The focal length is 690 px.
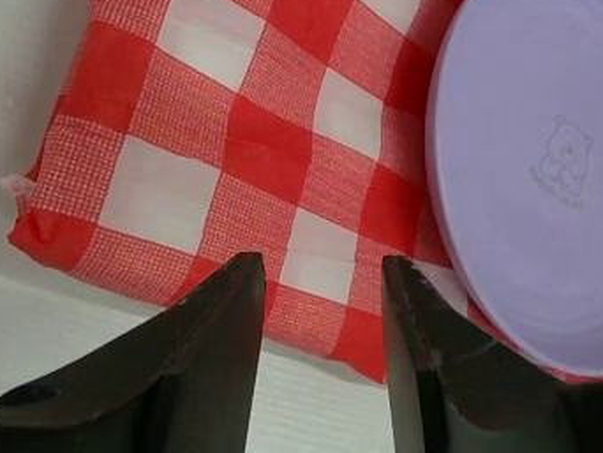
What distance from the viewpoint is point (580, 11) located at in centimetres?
31.7

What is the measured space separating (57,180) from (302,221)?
0.08m

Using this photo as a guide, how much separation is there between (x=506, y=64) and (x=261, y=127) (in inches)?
5.16

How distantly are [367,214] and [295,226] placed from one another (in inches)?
1.41

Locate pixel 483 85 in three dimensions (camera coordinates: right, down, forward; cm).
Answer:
(7.9, -6.1, 28.9)

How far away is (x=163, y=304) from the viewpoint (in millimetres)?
216

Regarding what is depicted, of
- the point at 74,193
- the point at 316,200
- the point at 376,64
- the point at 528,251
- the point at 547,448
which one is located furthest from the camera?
the point at 528,251

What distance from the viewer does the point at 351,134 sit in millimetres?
253

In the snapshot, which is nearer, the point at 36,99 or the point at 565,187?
the point at 36,99

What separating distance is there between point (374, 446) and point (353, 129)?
5.03 inches

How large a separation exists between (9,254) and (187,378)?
0.15 meters

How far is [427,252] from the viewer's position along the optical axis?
0.28 meters

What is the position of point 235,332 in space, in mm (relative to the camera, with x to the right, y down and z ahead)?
(-11, 18, 120)

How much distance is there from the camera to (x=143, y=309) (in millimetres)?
236

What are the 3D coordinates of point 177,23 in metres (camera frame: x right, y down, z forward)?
(-0.037, -0.061, 0.208)

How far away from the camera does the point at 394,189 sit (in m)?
0.27

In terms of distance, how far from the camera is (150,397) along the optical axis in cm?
7.8

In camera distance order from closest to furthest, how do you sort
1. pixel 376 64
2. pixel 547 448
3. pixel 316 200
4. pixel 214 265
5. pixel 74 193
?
pixel 547 448 < pixel 74 193 < pixel 214 265 < pixel 316 200 < pixel 376 64

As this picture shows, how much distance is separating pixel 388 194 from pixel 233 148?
0.07 m

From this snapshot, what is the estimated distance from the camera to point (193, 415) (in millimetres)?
89

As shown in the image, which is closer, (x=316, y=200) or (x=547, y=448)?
(x=547, y=448)

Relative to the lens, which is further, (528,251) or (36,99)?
(528,251)

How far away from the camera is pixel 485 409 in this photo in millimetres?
69
